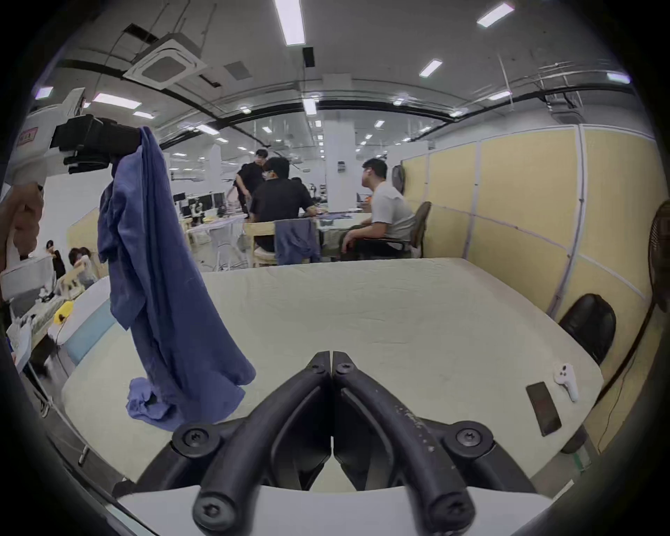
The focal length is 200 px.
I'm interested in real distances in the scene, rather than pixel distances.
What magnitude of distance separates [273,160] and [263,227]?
1.956ft

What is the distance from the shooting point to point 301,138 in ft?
21.768

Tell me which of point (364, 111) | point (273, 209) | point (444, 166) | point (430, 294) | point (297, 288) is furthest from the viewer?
point (364, 111)

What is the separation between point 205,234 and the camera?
13.575ft

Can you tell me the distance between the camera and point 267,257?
152.2cm

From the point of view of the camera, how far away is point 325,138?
5.628 m

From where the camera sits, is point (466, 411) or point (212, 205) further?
point (212, 205)

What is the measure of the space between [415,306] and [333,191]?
618.2 centimetres

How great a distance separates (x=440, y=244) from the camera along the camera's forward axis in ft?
6.525

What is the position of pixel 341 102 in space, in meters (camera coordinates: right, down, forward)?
(0.197, -5.069, 4.636)

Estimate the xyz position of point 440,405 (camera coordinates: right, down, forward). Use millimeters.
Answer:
(233, 304, 332)

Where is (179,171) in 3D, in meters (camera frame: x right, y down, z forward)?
(-6.022, -3.756, 5.513)

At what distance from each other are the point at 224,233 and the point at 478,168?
259.1 centimetres

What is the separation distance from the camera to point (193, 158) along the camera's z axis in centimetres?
563.0

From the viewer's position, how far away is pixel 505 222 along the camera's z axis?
3.397 feet

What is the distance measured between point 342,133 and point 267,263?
6.012m

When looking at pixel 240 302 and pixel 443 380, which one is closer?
pixel 443 380

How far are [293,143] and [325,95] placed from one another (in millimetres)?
2466

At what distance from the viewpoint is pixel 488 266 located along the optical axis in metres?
1.248

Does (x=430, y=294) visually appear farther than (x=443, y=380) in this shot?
Yes

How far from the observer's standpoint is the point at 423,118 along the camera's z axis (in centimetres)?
559.9

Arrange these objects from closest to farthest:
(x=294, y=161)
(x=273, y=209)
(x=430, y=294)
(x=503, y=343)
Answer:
1. (x=503, y=343)
2. (x=430, y=294)
3. (x=273, y=209)
4. (x=294, y=161)

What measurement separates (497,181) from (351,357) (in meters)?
1.557
